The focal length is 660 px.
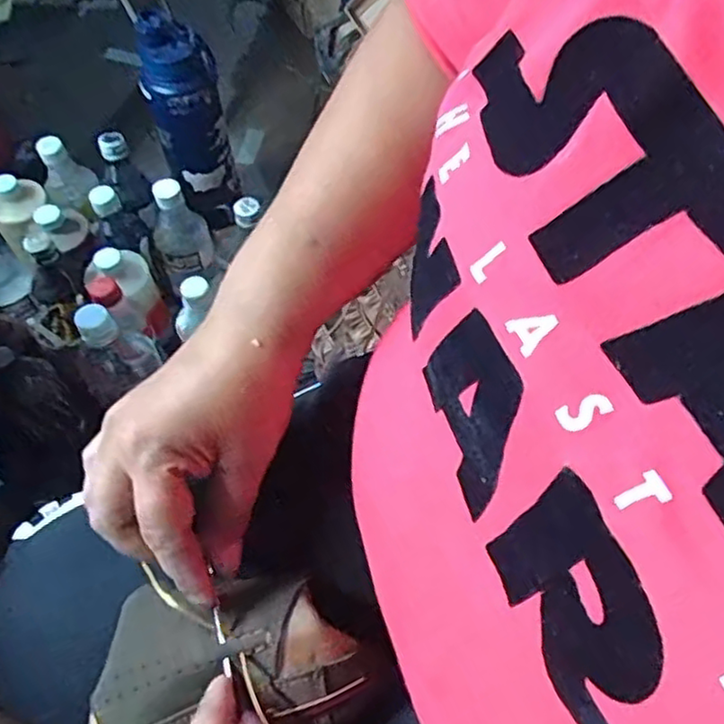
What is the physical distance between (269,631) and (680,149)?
0.827 ft

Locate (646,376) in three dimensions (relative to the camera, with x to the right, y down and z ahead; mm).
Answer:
(66, 3, 151)

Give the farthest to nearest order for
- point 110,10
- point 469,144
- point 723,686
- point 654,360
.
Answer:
1. point 110,10
2. point 469,144
3. point 654,360
4. point 723,686

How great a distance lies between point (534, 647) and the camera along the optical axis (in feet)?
0.58

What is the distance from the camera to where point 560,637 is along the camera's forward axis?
6.59 inches

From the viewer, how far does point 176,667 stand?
0.29 metres

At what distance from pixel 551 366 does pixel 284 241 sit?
0.18m

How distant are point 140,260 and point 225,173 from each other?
215 millimetres

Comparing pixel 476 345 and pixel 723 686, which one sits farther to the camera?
pixel 476 345

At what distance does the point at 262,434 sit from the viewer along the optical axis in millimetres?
303

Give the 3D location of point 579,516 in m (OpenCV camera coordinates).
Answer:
(0.053, 0.038, 0.157)

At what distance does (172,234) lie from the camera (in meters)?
0.83

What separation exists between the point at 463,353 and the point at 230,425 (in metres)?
0.13

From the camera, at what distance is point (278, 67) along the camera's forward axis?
1.16 m

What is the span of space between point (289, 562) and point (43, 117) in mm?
1131

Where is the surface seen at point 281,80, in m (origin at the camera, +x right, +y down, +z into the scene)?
(-0.136, -0.481, 1.157)

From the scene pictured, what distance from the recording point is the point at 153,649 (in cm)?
29.3

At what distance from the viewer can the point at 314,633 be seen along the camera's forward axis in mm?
301

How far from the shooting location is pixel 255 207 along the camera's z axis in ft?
2.60

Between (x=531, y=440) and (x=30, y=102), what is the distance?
1303 mm

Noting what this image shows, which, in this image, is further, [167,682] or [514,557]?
[167,682]

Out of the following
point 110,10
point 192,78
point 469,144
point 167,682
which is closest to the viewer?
point 469,144
